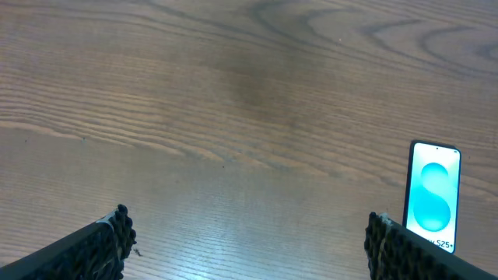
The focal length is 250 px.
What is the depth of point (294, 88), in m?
0.403
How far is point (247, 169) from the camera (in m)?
0.382
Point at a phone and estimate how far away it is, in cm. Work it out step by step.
Pixel: (433, 182)
Edges: (405, 194), (457, 198)
Span in pixels = √((457 − 405)² + (198 − 194)²) = 52 px
True span ≈ 7.7 cm
Depth = focal length × true span / span in pixels = 250 × 7.7 / 52 = 37.0 cm
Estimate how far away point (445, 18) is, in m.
0.430
